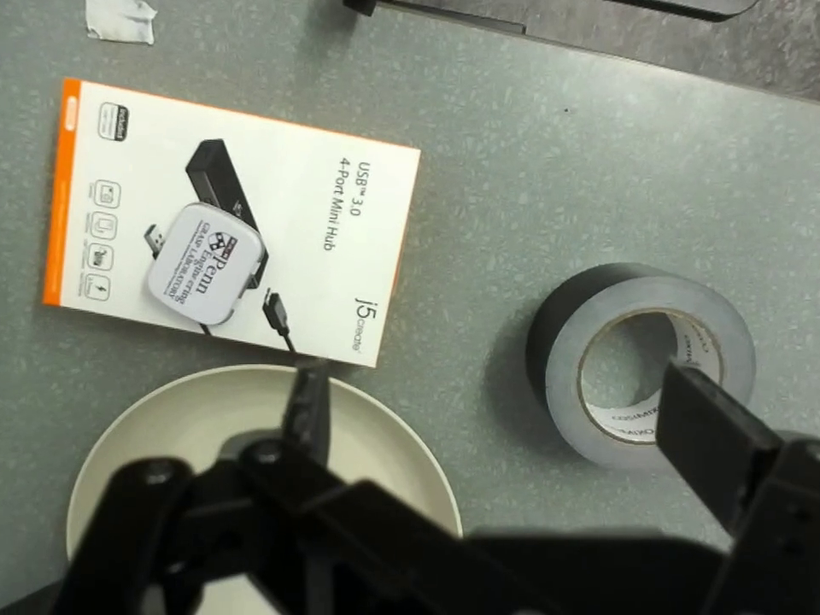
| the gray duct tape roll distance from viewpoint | 348 millimetres. |
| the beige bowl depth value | 409 millimetres. |
